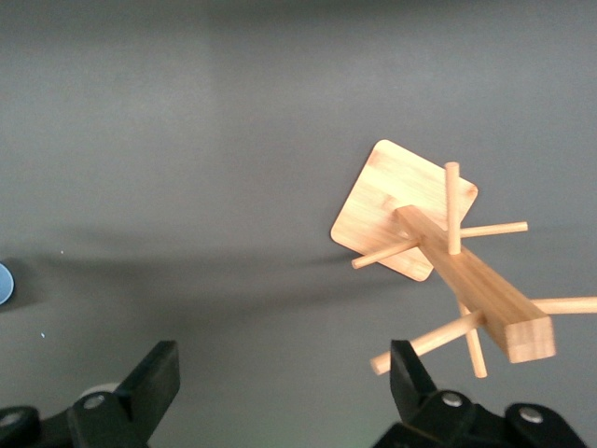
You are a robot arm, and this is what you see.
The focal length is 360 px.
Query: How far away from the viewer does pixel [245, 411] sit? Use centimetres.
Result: Around 61.2 centimetres
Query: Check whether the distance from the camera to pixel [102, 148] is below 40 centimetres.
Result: No
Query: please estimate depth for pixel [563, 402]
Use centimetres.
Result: Around 57.6 centimetres
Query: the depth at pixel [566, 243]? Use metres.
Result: Around 0.524 metres
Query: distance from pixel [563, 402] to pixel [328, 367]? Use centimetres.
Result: Around 38.2 centimetres
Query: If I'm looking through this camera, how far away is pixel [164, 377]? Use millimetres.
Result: Around 137 millimetres
